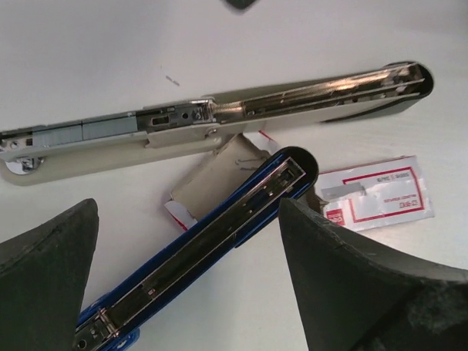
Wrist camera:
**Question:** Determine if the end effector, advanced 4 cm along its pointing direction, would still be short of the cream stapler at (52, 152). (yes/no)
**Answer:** Yes.

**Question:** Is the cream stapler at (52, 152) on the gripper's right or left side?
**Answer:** left

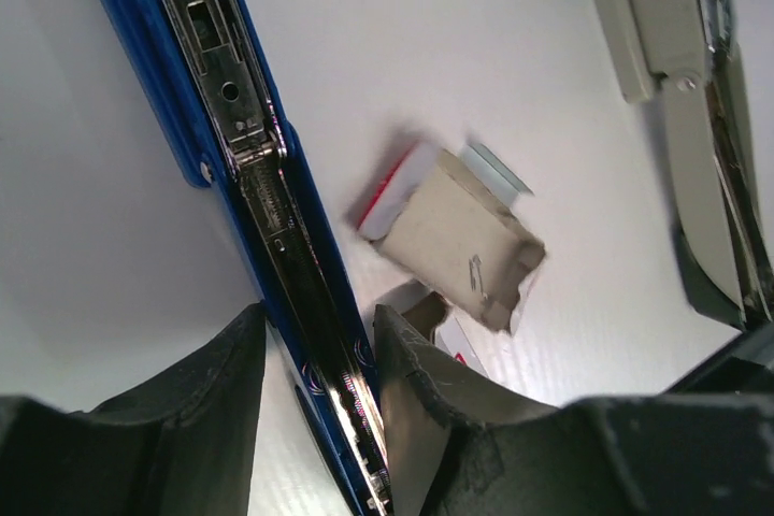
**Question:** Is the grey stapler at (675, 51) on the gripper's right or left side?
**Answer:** right

